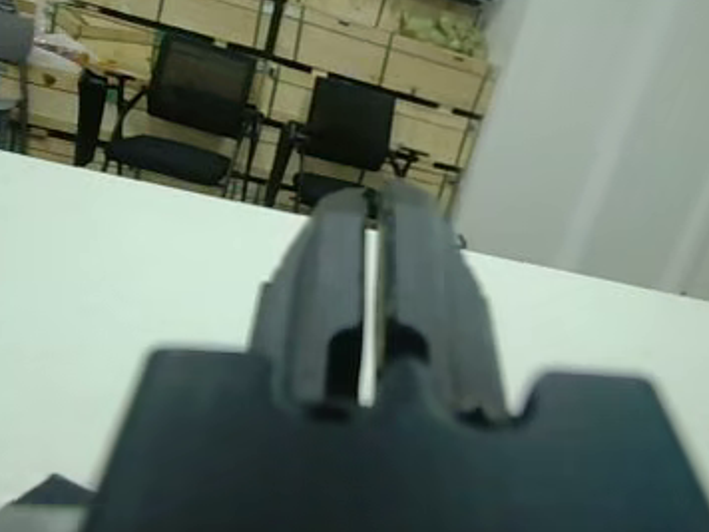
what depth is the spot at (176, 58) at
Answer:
About 2320 millimetres.
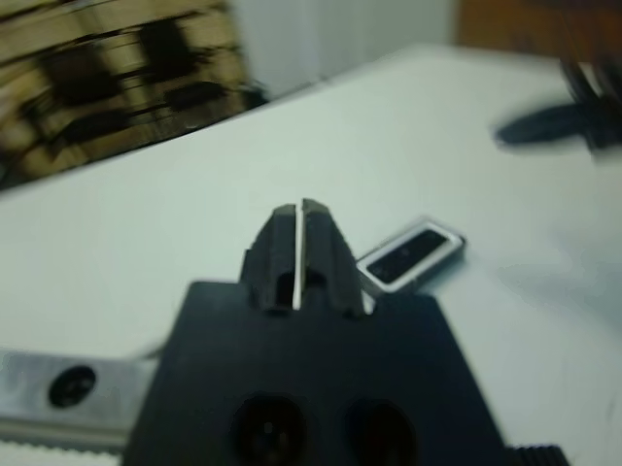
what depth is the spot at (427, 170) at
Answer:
About 410 millimetres.
